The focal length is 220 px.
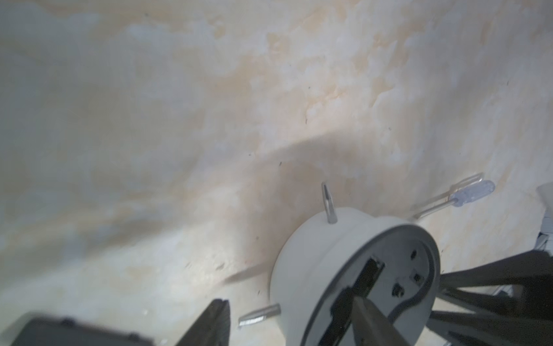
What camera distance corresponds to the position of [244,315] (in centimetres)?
14.6

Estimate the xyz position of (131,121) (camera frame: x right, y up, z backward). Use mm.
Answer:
(-60, 20, -94)

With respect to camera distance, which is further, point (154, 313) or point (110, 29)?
point (154, 313)

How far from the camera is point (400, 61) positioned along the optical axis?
0.506 feet

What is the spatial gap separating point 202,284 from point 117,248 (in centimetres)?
4.8

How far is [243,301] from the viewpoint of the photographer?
14.2 cm

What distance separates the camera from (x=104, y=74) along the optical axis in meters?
0.087

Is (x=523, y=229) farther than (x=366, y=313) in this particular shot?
Yes

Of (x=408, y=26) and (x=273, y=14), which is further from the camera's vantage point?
(x=408, y=26)

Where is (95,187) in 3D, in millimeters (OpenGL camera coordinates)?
(-75, -6, -94)

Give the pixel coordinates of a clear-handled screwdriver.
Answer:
[470, 194]

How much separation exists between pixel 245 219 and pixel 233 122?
5.2 centimetres

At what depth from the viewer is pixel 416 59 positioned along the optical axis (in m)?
0.161

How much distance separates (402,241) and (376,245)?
0.021 m

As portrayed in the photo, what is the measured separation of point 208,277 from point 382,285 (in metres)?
0.099

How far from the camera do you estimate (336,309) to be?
0.108 metres

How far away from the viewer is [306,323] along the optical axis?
104mm

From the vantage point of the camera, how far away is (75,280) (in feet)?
0.322
